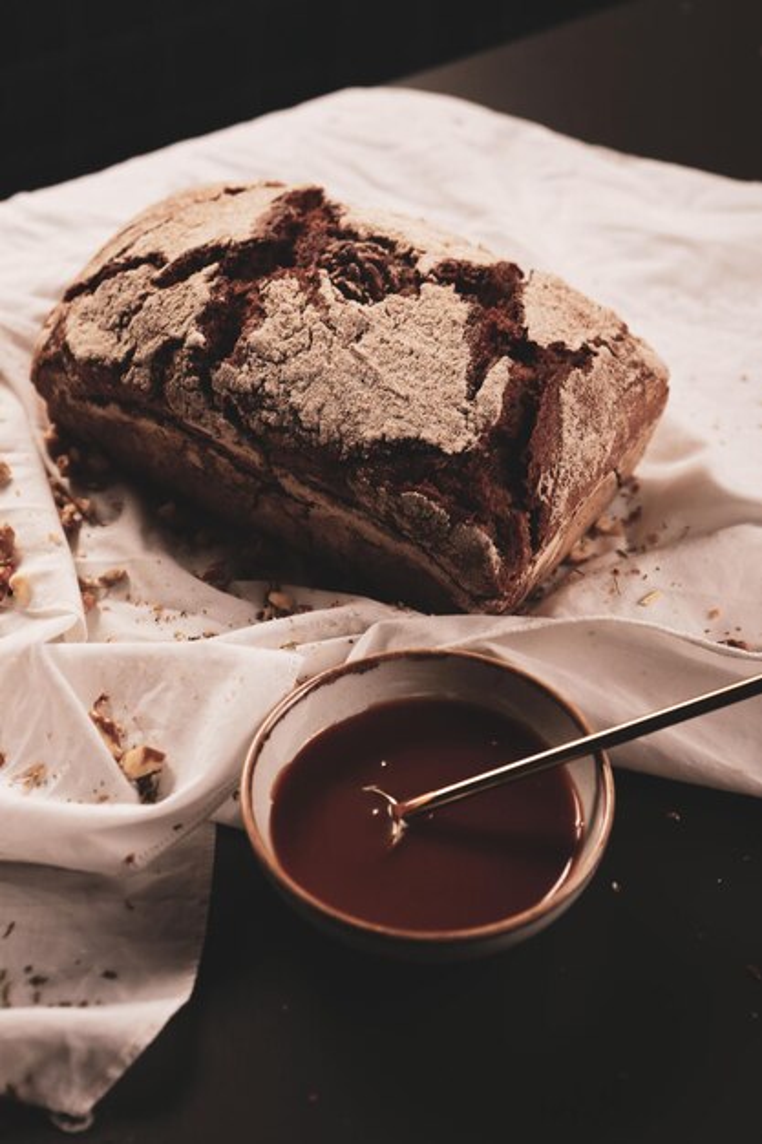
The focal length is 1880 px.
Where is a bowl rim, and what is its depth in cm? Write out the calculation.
Pixel: (395, 932)
Edges: (245, 764), (600, 852)
Size in the image = √((600 − 245)² + (852 − 764)²) = 366 px
Actual size ≈ 10.6 cm
Depth = focal length × actual size ÷ size in the image = 1880 × 10.6 ÷ 366 = 54.4 cm
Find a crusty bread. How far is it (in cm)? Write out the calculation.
Pixel: (351, 386)
Edges: (61, 304), (631, 468)
Size in the image = √((631 − 61)² + (468 − 304)²) = 593 px
Actual size ≈ 22.8 cm
Depth = focal length × actual size ÷ size in the image = 1880 × 22.8 ÷ 593 = 72.3 cm
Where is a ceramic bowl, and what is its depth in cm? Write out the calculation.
Pixel: (428, 684)
Edges: (253, 742), (611, 823)
Size in the image = √((611 − 253)² + (823 − 742)²) = 367 px
Actual size ≈ 11.8 cm
Depth = focal length × actual size ÷ size in the image = 1880 × 11.8 ÷ 367 = 60.4 cm
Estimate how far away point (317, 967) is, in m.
0.587
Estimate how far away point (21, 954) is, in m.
0.599
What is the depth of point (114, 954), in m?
0.597
